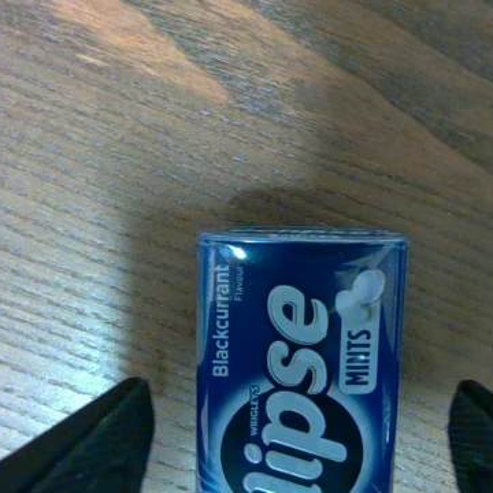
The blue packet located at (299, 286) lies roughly 3.5 centimetres from the fingertips.
